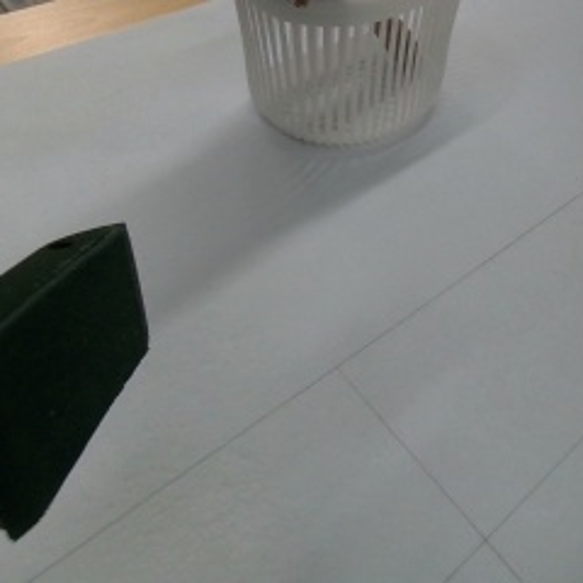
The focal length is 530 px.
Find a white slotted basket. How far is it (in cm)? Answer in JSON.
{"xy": [343, 54], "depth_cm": 26.2}
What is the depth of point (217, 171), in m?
0.30
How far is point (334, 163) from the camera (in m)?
0.31
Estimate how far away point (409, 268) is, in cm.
27.4
